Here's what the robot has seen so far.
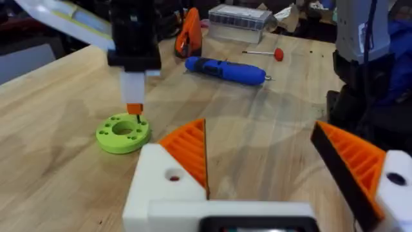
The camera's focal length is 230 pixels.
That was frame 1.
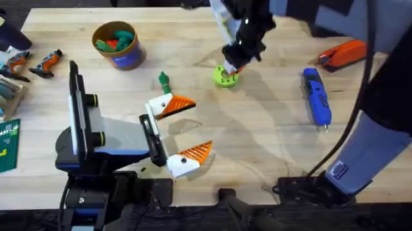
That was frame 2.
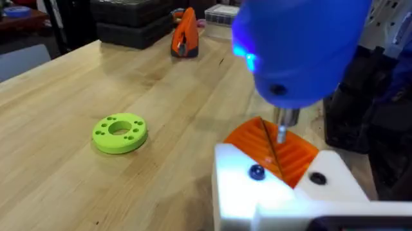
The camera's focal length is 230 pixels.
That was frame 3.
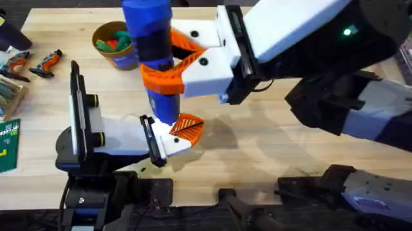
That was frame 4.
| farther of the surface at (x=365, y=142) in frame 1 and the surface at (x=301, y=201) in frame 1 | The surface at (x=301, y=201) in frame 1. |
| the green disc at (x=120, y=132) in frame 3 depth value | 41.8 centimeters. |
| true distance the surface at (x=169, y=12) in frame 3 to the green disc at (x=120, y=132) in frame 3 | 59.0 centimeters. |
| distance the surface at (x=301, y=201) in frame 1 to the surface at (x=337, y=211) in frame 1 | 4.7 centimeters. |
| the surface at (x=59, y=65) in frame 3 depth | 61.9 centimeters. |
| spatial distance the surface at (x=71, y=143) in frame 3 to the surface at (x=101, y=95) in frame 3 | 14.9 centimeters. |
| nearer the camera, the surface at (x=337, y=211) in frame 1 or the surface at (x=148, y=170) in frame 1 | The surface at (x=148, y=170) in frame 1. |
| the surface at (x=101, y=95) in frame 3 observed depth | 51.1 centimeters. |
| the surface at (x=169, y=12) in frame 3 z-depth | 84.5 centimeters. |
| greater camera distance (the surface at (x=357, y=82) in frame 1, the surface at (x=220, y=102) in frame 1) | The surface at (x=220, y=102) in frame 1. |
